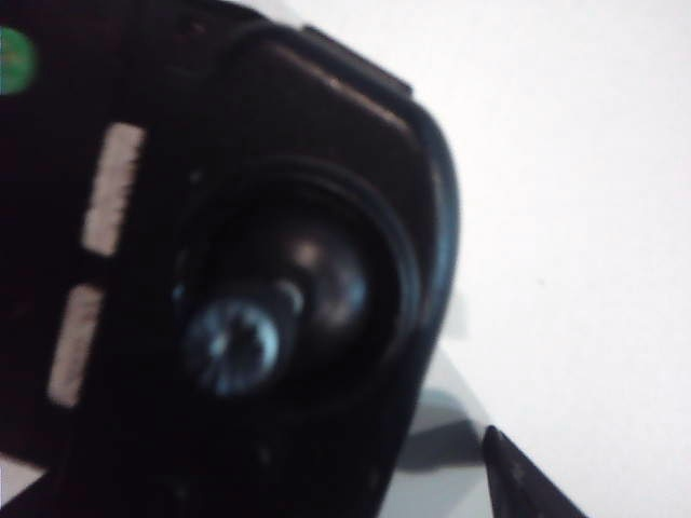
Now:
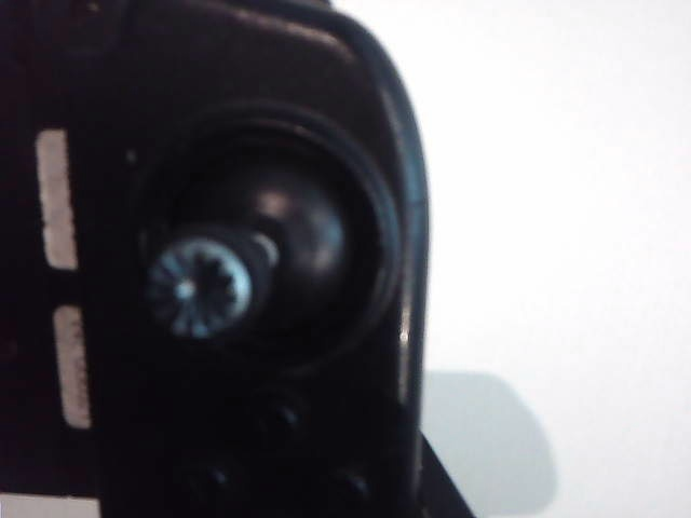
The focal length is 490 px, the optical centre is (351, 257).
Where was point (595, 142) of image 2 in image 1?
out of view
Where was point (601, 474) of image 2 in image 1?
out of view
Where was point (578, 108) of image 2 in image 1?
out of view
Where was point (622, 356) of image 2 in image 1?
out of view
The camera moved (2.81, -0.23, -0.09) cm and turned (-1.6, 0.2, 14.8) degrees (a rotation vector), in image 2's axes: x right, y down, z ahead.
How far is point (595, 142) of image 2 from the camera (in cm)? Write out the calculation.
Match in image 1: out of view, so can't triangulate
Depth ≈ 9.4 cm
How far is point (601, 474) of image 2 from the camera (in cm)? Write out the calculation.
Match in image 1: out of view, so can't triangulate
Depth ≈ 11.5 cm
